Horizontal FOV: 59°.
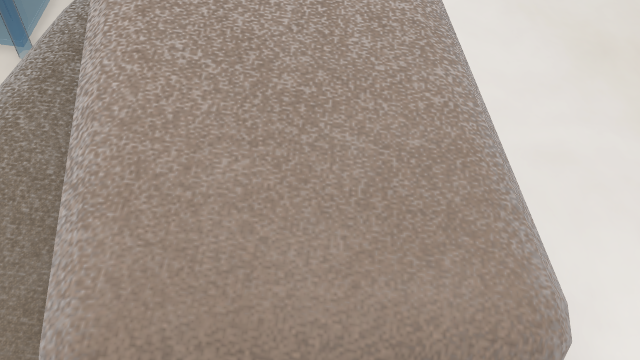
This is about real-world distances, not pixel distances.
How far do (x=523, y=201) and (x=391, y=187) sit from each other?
120 millimetres

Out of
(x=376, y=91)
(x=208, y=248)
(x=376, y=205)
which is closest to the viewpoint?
(x=208, y=248)

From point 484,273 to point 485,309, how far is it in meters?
0.03

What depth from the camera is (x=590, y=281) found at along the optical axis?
28.98 inches

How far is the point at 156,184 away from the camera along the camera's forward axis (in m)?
0.40

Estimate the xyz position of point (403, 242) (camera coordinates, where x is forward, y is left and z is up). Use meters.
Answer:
(0.400, -0.059, -0.044)

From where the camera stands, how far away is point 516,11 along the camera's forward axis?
105.4cm

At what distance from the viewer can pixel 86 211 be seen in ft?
1.28

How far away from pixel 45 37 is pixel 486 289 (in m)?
0.56

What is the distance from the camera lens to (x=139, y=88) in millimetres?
453

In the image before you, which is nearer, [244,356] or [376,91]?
[244,356]

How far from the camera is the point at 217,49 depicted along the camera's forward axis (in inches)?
19.33

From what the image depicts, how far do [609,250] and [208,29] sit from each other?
599 millimetres

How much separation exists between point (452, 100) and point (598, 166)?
1.550ft

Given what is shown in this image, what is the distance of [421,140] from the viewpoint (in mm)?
459

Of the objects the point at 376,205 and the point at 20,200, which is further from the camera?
the point at 20,200

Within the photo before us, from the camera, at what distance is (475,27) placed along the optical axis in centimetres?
101.5

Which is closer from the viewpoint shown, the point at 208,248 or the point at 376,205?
the point at 208,248

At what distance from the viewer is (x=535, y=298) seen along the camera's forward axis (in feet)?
1.28

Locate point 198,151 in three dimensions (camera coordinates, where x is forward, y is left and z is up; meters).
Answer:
(0.424, 0.090, 0.021)

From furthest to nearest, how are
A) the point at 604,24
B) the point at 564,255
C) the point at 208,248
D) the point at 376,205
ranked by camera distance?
the point at 604,24
the point at 564,255
the point at 376,205
the point at 208,248

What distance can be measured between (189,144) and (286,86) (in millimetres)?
99

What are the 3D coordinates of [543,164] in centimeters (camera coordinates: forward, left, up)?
(84.4, -33.1, 2.3)
